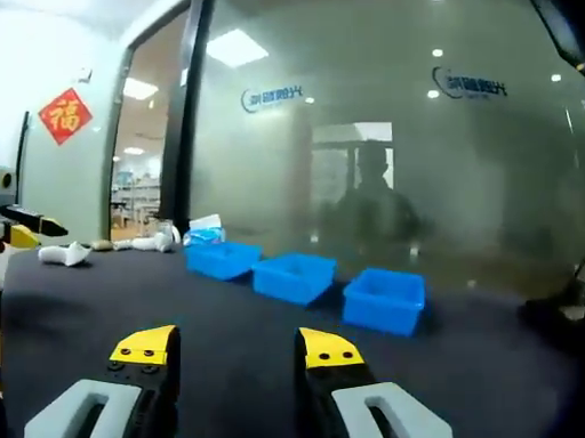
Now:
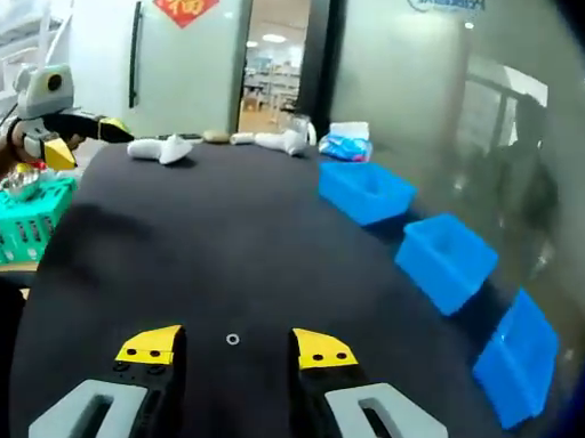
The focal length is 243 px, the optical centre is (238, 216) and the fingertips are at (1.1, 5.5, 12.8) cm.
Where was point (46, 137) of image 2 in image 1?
[9, 222]
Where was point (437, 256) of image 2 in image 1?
[287, 275]
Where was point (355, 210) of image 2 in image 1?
[219, 271]
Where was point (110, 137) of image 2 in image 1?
[49, 232]
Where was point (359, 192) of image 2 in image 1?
[217, 257]
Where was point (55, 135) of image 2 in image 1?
[16, 222]
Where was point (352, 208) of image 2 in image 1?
[216, 270]
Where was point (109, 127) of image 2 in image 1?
[48, 223]
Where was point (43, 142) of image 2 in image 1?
[9, 225]
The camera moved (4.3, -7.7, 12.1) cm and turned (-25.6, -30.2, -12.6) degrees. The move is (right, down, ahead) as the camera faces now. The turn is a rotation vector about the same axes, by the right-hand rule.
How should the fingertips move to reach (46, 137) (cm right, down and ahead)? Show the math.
Same point in image 1: (9, 222)
Lens distortion: too large to triangulate
Depth ≈ 17.5 cm
Right of the camera ≈ -19.2 cm
Down from the camera ≈ -7.9 cm
From the fingertips = (right, down, depth) - fingertips = (-19.2, -7.9, 17.5) - (1.1, 5.5, 12.8) = (-20.3, -13.4, 4.7) cm
Between the fingers? no
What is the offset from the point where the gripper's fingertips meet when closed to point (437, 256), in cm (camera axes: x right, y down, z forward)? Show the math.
Same point in image 1: (287, 275)
Lens distortion: too large to triangulate
Depth ≈ 19.5 cm
Right of the camera ≈ 21.4 cm
Down from the camera ≈ 4.3 cm
From the fingertips = (right, down, depth) - fingertips = (21.4, 4.3, 19.5) - (1.1, 5.5, 12.8) = (20.3, -1.2, 6.7) cm
Between the fingers? no
